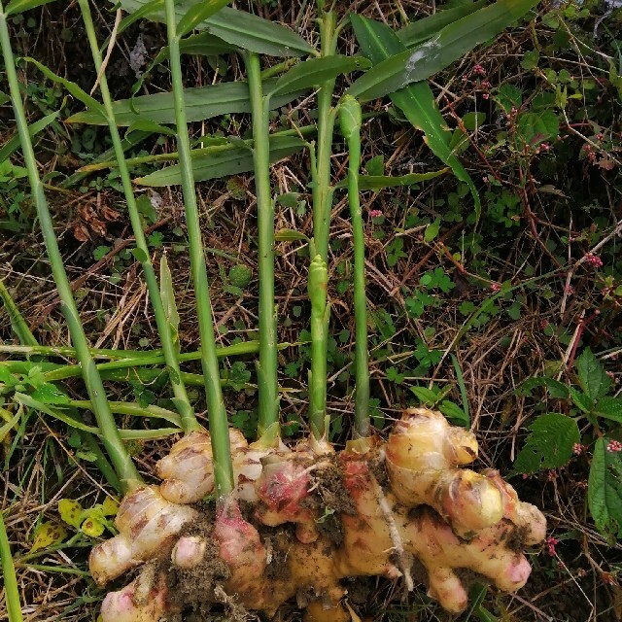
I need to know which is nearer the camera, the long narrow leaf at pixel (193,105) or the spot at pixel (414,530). The spot at pixel (414,530).
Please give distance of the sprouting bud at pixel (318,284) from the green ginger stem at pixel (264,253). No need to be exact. 4 centimeters.
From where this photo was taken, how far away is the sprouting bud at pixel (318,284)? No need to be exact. 53 centimeters.
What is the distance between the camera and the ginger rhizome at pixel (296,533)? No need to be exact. 52 centimeters.
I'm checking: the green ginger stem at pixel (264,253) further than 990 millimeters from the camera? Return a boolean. False
